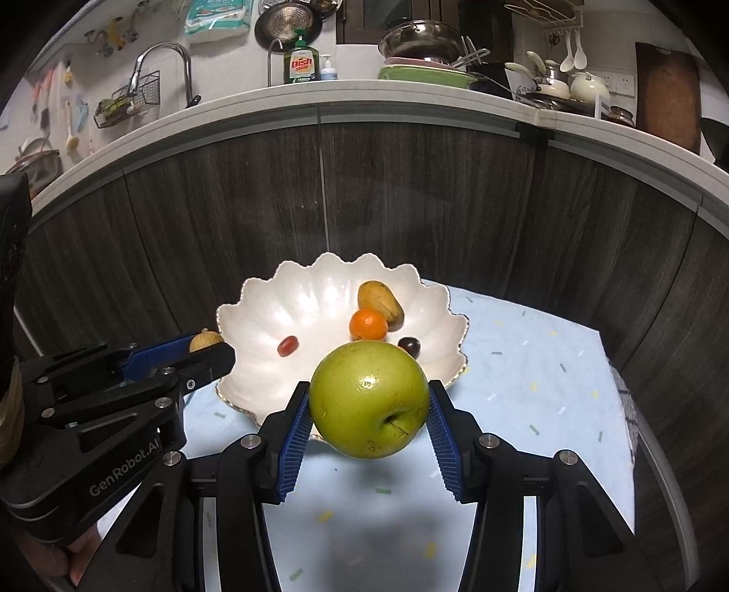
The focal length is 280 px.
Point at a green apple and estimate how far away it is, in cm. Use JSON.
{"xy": [368, 391], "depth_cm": 9.0}
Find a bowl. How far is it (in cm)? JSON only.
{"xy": [310, 303], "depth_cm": 39.5}
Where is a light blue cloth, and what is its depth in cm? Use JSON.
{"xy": [537, 385], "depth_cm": 29.3}
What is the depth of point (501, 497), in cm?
5.1
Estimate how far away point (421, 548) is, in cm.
16.9
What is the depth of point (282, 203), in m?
0.46
